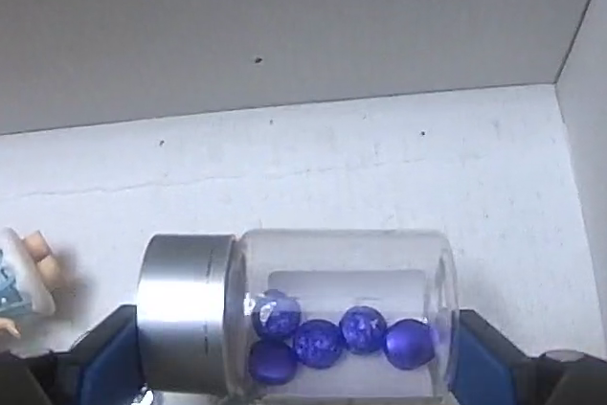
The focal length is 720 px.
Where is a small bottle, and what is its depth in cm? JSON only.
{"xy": [276, 316], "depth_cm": 13.4}
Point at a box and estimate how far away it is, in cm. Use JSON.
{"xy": [483, 22], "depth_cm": 19.2}
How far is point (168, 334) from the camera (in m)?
0.129
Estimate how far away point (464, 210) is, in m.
0.209
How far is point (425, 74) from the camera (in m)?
0.214
